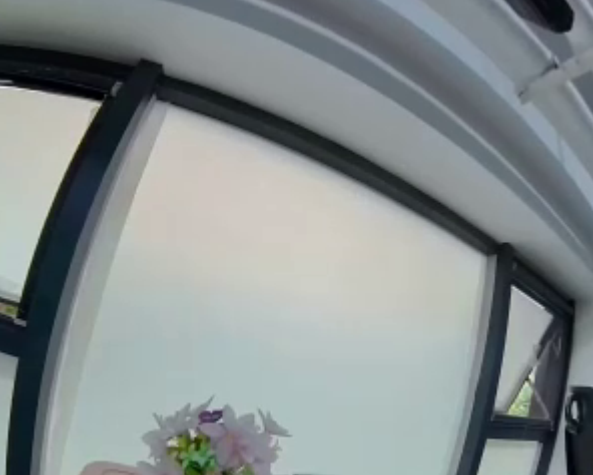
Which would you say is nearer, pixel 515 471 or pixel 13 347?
pixel 13 347

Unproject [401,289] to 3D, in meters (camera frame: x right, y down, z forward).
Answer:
(0.407, 0.187, 1.129)

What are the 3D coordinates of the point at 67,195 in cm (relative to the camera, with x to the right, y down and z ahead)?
(-59.3, -14.5, 71.5)

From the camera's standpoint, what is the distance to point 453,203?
1.23 meters

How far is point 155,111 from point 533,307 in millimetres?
2152

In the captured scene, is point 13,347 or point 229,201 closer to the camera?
point 13,347

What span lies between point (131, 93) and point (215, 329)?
759 millimetres

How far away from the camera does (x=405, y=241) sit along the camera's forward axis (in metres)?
1.20

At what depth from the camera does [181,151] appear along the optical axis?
3.198ft

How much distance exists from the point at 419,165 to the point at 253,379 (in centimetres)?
93.8

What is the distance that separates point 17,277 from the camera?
27.61 inches

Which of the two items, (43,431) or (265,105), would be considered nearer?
(43,431)

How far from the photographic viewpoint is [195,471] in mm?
274

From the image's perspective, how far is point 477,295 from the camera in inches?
51.13

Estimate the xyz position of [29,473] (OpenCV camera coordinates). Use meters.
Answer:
(-0.702, 0.537, 0.457)

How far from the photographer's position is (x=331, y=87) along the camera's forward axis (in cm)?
89.2

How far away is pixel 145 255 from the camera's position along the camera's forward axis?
844 mm

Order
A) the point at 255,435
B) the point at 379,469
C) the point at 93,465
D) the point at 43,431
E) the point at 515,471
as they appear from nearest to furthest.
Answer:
the point at 255,435 < the point at 93,465 < the point at 43,431 < the point at 379,469 < the point at 515,471

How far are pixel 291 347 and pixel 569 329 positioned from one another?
1.92 metres

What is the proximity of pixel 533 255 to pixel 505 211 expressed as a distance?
17.41 inches

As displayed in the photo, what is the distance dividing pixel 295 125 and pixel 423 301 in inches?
32.25

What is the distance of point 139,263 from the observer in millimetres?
831

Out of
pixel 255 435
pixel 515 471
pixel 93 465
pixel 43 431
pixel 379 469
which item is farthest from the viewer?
pixel 515 471
